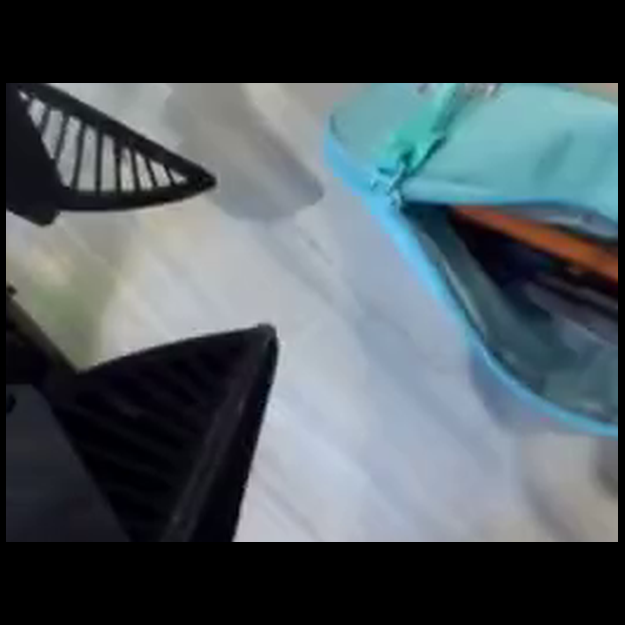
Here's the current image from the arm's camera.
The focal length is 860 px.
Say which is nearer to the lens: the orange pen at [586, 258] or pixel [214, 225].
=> The orange pen at [586, 258]
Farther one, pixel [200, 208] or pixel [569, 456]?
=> Pixel [200, 208]
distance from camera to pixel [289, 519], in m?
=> Approx. 0.453 metres
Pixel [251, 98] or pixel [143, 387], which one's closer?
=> Pixel [143, 387]
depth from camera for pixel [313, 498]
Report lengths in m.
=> Approx. 0.446 metres
